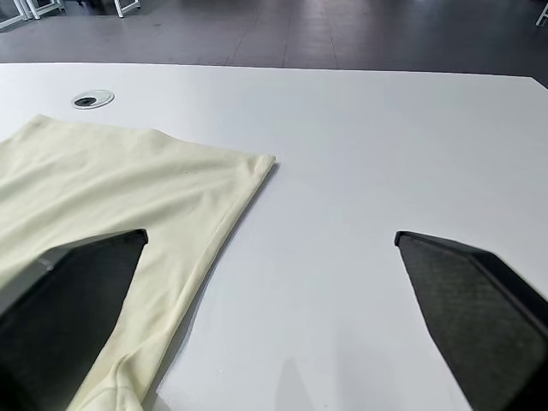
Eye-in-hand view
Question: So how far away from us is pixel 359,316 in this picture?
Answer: ~17.9 cm

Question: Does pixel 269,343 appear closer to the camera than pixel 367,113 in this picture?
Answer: yes

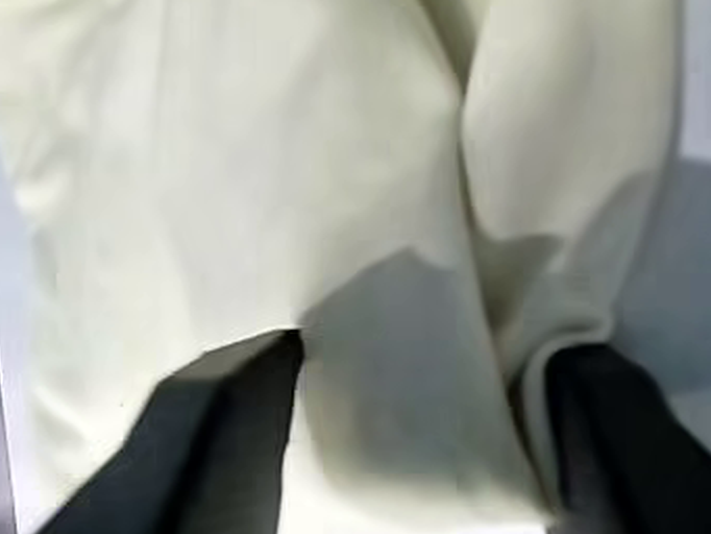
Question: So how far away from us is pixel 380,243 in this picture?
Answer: ~9.4 cm

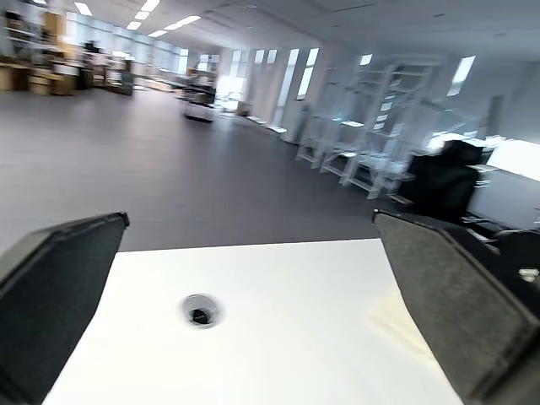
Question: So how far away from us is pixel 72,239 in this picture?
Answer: ~6.5 cm

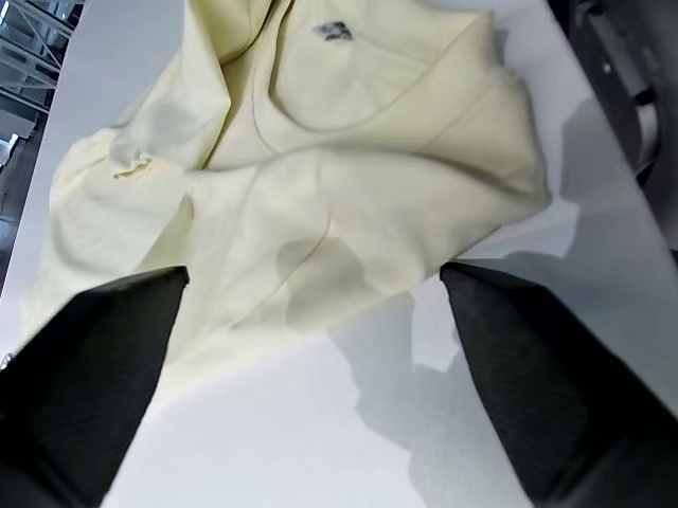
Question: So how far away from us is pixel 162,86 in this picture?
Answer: ~26.0 cm

